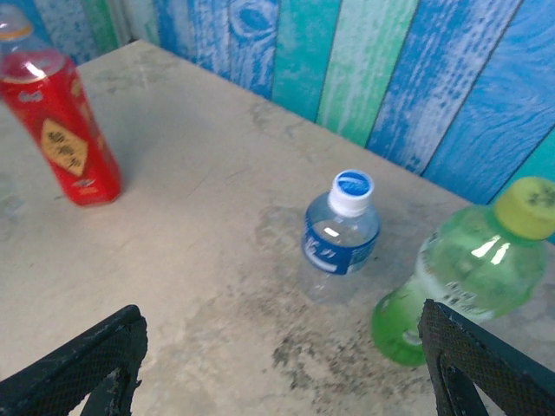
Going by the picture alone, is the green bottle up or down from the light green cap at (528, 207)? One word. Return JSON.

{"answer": "down"}

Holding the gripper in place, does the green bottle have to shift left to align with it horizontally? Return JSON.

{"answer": true}

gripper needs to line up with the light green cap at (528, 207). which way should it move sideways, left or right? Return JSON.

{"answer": "right"}

